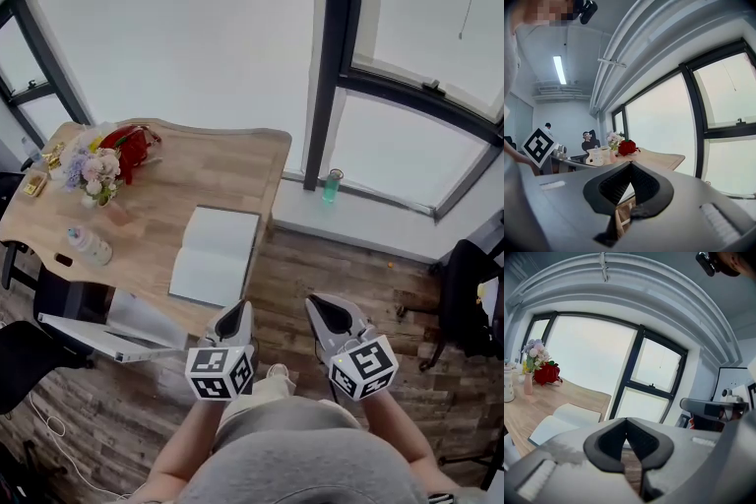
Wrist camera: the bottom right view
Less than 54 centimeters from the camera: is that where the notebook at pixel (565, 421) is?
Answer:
yes
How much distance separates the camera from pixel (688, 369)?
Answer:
103.6 centimeters
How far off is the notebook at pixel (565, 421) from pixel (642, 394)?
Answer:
103.1 centimeters
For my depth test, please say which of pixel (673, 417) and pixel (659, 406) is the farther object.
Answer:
pixel (659, 406)
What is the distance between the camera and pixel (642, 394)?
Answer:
113.5 centimeters
